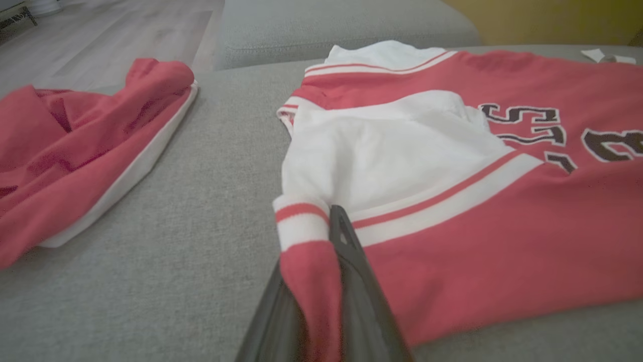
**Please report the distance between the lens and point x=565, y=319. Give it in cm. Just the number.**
10.1

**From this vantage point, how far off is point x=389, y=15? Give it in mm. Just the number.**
464

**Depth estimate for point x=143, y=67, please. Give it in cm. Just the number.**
21.1

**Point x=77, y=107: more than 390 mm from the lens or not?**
no

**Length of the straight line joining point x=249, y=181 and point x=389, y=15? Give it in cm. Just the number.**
49.0

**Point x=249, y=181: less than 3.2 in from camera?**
no

